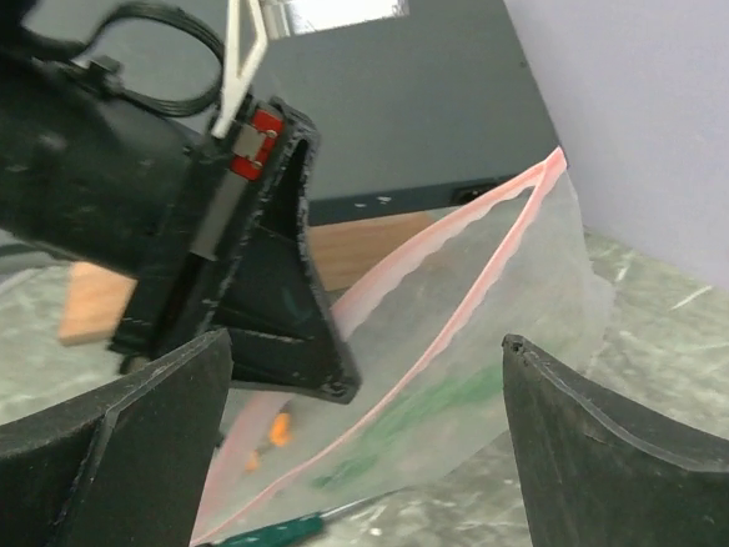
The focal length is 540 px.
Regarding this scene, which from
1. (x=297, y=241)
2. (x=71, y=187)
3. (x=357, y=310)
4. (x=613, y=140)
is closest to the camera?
(x=71, y=187)

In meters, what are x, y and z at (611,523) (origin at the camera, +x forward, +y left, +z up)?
(0.076, -0.035, -0.036)

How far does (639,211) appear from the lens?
61.7cm

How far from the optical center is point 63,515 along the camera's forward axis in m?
0.074

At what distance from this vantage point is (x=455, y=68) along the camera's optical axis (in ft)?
1.397

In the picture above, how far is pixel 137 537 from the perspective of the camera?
0.096 m

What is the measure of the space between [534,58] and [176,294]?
0.557 metres

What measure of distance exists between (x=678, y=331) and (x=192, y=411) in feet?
1.879

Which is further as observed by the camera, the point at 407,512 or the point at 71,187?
the point at 407,512

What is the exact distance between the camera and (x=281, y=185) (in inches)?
7.19

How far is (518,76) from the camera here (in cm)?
42.8

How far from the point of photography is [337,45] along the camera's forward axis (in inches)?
16.73

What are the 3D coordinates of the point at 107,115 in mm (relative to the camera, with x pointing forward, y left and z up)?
(169, 79, 48)

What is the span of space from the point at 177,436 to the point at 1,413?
21.30 inches

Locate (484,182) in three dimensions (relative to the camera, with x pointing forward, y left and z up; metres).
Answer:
(0.395, -0.088, 0.066)

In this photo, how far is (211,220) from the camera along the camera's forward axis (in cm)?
16.9

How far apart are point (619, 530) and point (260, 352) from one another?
6.18 inches

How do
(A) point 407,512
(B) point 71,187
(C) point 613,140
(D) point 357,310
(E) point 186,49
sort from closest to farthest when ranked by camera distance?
(B) point 71,187 < (D) point 357,310 < (E) point 186,49 < (A) point 407,512 < (C) point 613,140

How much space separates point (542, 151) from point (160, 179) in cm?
31.0

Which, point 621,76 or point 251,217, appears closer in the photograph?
point 251,217

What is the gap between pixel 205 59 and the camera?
409mm

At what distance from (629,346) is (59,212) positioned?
53.9 centimetres

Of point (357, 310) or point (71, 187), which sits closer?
point (71, 187)
